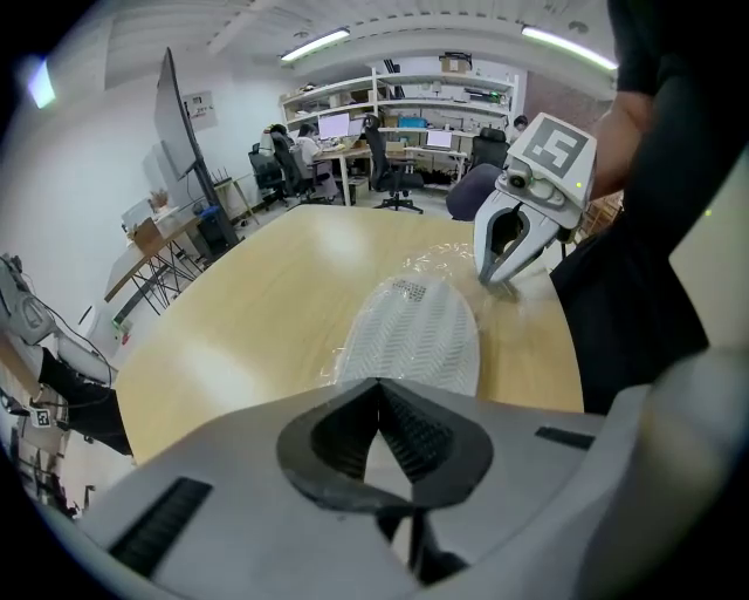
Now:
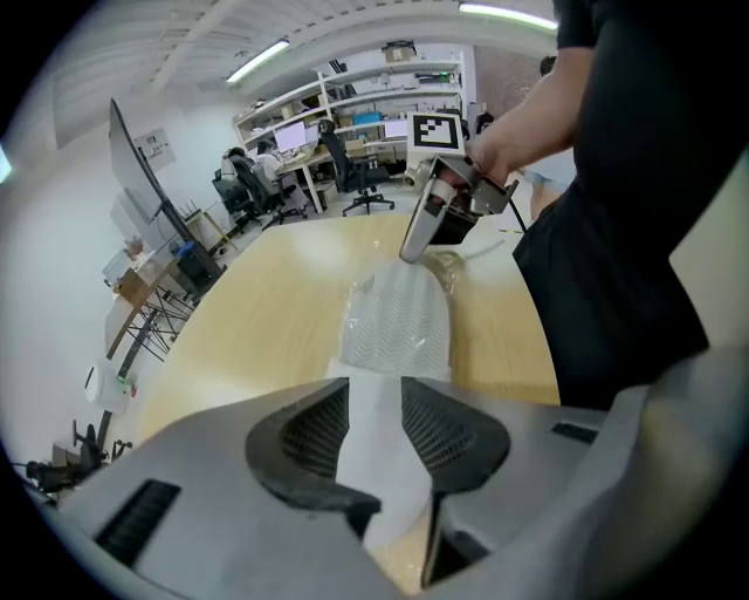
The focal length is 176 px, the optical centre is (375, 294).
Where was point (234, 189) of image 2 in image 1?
[268, 165]
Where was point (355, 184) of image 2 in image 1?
[388, 185]
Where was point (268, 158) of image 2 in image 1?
[308, 142]
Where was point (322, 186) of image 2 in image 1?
[355, 181]
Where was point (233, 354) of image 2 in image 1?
[237, 324]
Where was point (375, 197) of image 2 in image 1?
[405, 202]
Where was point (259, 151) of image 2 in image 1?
[300, 133]
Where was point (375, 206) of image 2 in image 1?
[403, 211]
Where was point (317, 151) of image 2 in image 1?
[357, 145]
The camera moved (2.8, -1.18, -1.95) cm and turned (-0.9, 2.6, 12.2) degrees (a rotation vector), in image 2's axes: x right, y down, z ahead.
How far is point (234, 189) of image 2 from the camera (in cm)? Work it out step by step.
In image 1: (268, 165)
Lens distortion: too large to triangulate
Depth by eye ≈ 220.2 cm
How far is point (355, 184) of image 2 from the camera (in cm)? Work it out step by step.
In image 1: (388, 185)
Lens distortion: too large to triangulate
Depth by eye ≈ 178.2 cm
